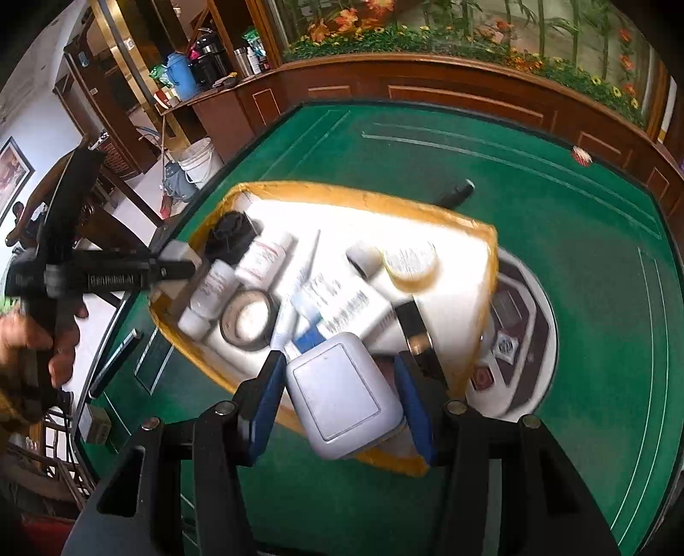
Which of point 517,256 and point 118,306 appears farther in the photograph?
point 118,306

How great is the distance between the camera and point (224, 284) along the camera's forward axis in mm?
228

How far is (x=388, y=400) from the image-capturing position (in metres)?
0.09

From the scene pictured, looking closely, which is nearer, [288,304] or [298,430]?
[298,430]

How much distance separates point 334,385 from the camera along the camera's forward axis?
9.5 centimetres

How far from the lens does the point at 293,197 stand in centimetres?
26.9

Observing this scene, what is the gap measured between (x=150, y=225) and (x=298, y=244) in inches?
86.80

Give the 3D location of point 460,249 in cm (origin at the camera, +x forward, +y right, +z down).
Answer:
(20.0, 9.9, -3.1)

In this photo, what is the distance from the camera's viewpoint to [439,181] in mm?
285

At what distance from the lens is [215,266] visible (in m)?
0.23

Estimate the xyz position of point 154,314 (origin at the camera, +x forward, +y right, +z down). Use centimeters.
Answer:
(21.5, -18.8, 2.7)

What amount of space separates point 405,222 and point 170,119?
84.17 inches

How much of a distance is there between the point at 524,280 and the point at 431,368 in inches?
5.26

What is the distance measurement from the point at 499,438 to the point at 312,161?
38.7cm

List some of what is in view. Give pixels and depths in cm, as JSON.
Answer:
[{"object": "white charger", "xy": [346, 395], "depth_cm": 9.1}]

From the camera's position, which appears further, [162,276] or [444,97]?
[444,97]

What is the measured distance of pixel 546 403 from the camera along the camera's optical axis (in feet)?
0.49

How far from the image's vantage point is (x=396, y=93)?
89.3 cm
